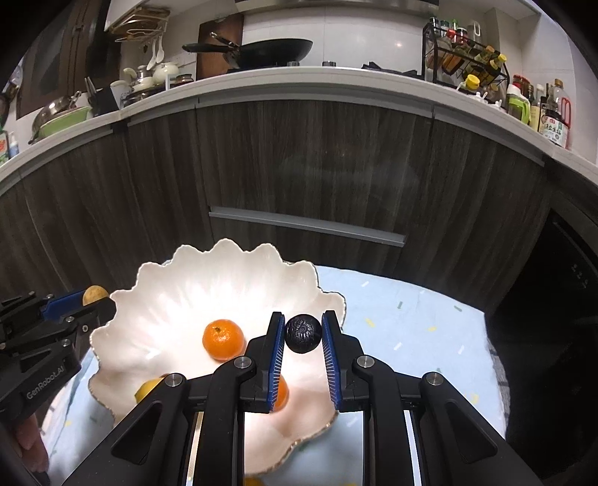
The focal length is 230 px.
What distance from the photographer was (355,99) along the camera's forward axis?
0.39 meters

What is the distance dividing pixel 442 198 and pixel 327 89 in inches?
14.36

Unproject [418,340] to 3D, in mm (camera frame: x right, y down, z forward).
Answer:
(152, 108, 261)

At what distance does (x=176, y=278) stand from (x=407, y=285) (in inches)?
13.64

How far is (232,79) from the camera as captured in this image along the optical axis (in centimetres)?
39.7

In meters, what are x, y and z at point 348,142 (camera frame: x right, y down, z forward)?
(0.103, -0.258, 0.459)

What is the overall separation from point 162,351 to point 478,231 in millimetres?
715

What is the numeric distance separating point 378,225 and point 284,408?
48.8 cm

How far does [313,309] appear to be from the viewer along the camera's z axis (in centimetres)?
25.6

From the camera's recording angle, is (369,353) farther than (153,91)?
No

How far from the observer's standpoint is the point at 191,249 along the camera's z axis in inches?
11.54

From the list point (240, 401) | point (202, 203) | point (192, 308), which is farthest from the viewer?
point (202, 203)

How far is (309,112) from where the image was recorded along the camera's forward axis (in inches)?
17.21

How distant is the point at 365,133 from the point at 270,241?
15.93 inches

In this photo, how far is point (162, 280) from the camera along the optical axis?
0.880ft

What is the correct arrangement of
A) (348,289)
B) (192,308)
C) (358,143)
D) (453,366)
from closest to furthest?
(453,366) < (192,308) < (348,289) < (358,143)

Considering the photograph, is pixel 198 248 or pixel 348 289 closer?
pixel 348 289

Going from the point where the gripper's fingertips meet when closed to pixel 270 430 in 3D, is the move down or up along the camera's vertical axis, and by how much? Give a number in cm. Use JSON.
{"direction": "down", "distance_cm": 12.2}

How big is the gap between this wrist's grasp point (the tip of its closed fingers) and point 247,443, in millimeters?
143

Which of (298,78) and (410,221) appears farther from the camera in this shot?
(410,221)

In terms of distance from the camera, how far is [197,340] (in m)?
0.25

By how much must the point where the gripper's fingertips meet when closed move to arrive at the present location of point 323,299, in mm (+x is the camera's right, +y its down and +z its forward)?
(22, 9, 120)

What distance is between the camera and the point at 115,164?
1.882 feet

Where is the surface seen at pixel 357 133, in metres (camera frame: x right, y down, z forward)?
(0.122, -0.273, 0.441)

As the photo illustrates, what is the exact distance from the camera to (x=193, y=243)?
78.2 centimetres

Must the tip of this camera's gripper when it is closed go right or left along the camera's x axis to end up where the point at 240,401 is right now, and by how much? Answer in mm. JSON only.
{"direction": "left", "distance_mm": 20}

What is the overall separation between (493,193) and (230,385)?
638 mm
